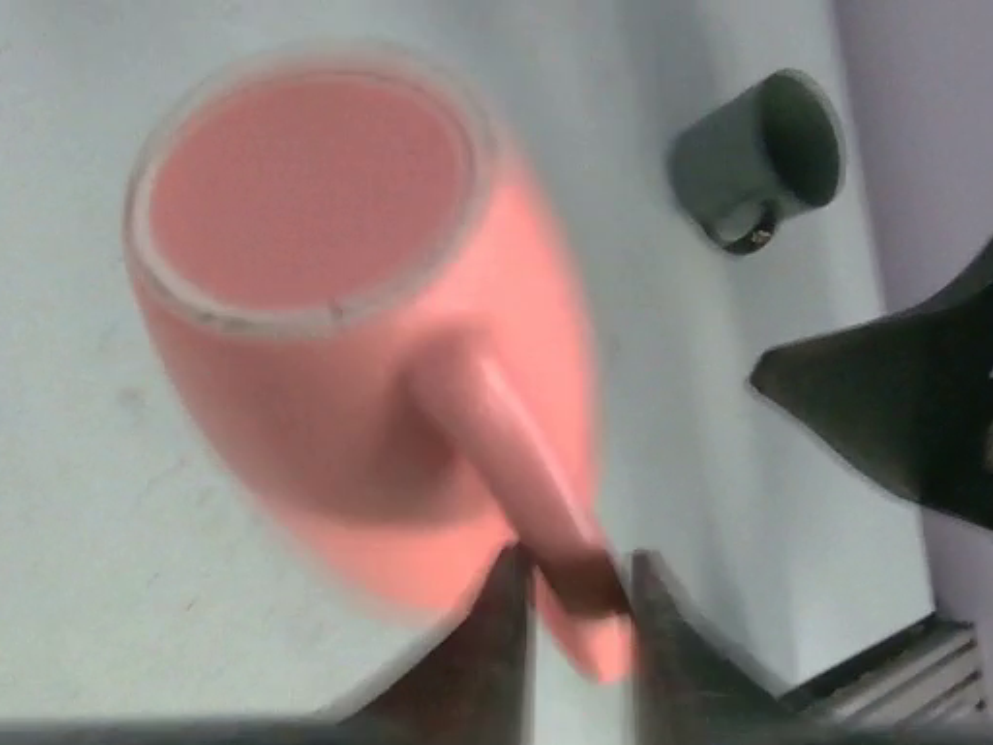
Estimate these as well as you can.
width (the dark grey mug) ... 11.6 centimeters.
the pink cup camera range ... 11.4 centimeters.
